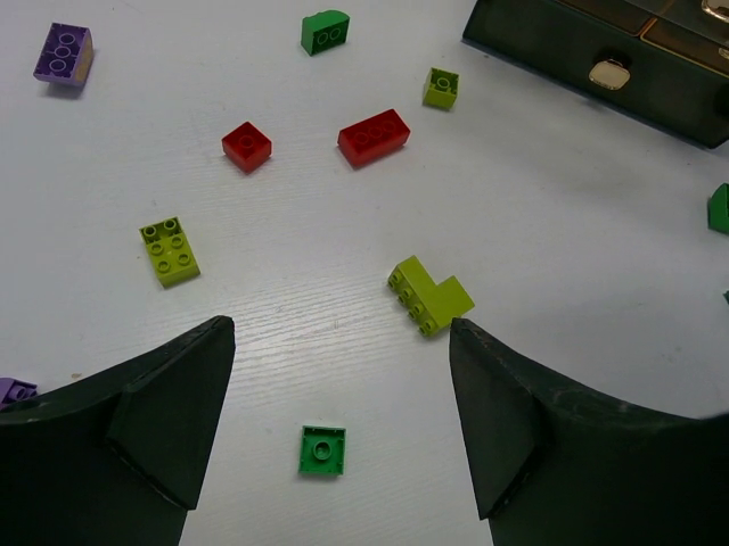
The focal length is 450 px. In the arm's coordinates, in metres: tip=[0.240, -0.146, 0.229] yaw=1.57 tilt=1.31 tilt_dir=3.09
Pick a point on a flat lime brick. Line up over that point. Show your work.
Flat lime brick: at (169, 251)
Spot straight below the gripper: (293, 410)
Offset right in the image ≈ -0.108 m
Offset up in the image ≈ 0.116 m
Image right, in the arm's axes = (cos(yaw), sin(yaw)) = (cos(1.57), sin(1.57)) = (0.001, 1.000)
Image up, in the arm's axes = (-sin(yaw), cos(yaw)) = (-1.000, 0.001)
Move = offset right × image right + offset up × image up = -0.108 × (0.001, 1.000) + 0.116 × (-1.000, 0.001) = (-0.116, -0.108) m
Target = tip + move = (0.240, -0.146) + (-0.116, -0.108) = (0.124, -0.254) m
Length of the move = √((-0.116)² + (-0.108)²) = 0.158 m
Lined up to begin with (within 0.02 m)? 0.158 ≥ 0.02, so no
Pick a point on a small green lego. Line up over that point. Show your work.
Small green lego: at (321, 449)
Spot straight below the gripper: (293, 410)
Offset right in the image ≈ 0.021 m
Offset up in the image ≈ -0.029 m
Image right, in the arm's axes = (cos(yaw), sin(yaw)) = (cos(1.57), sin(1.57)) = (0.001, 1.000)
Image up, in the arm's axes = (-sin(yaw), cos(yaw)) = (-1.000, 0.001)
Move = offset right × image right + offset up × image up = 0.021 × (0.001, 1.000) + (-0.029) × (-1.000, 0.001) = (0.029, 0.021) m
Target = tip + move = (0.240, -0.146) + (0.029, 0.021) = (0.269, -0.125) m
Length of the move = √(0.029² + 0.021²) = 0.036 m
Lined up to begin with (within 0.02 m)? 0.036 ≥ 0.02, so no
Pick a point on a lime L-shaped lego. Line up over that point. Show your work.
Lime L-shaped lego: at (432, 294)
Spot straight below the gripper: (293, 410)
Offset right in the image ≈ 0.104 m
Offset up in the image ≈ 0.091 m
Image right, in the arm's axes = (cos(yaw), sin(yaw)) = (cos(1.57), sin(1.57)) = (0.001, 1.000)
Image up, in the arm's axes = (-sin(yaw), cos(yaw)) = (-1.000, 0.001)
Move = offset right × image right + offset up × image up = 0.104 × (0.001, 1.000) + 0.091 × (-1.000, 0.001) = (-0.091, 0.104) m
Target = tip + move = (0.240, -0.146) + (-0.091, 0.104) = (0.149, -0.042) m
Length of the move = √((-0.091)² + 0.104²) = 0.138 m
Lined up to begin with (within 0.02 m)? 0.138 ≥ 0.02, so no
